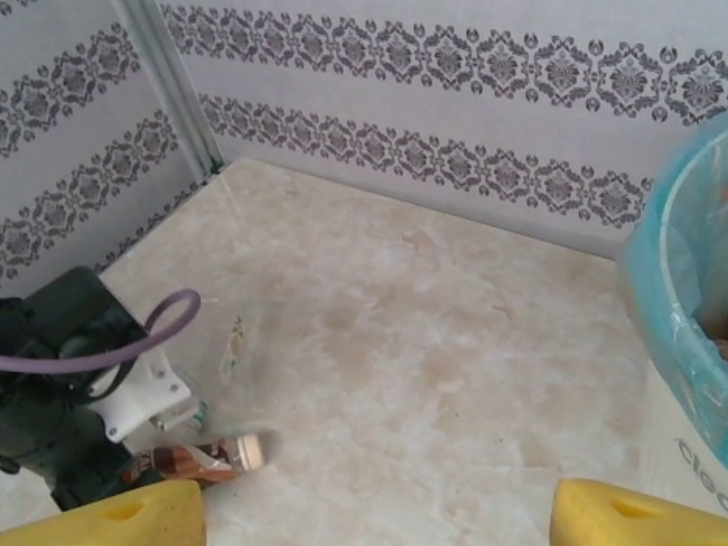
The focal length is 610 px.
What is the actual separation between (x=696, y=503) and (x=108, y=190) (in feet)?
2.714

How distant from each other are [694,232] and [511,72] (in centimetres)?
35.5

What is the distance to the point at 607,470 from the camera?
1.637 ft

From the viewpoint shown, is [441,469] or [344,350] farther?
[344,350]

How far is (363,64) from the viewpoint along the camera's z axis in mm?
693

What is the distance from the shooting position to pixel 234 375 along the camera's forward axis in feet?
2.140

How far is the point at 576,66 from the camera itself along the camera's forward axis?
1.806 ft

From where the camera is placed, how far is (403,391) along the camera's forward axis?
59.5 cm

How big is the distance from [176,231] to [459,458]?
522mm

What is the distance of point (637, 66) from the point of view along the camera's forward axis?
518 mm

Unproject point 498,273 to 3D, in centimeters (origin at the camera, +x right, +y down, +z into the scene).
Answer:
(15.0, 0.0, 67.9)

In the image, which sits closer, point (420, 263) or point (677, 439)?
point (677, 439)

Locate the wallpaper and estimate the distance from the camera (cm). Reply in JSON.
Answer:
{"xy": [498, 39], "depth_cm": 57.7}

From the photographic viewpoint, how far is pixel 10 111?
2.422 feet

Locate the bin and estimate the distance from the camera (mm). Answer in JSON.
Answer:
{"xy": [693, 467], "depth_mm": 262}

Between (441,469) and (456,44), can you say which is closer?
(441,469)

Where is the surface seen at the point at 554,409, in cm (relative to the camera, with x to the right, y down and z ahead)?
(17.2, 12.4, 54.7)

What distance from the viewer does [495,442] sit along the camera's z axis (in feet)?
1.763

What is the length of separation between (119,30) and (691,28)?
69.4 cm
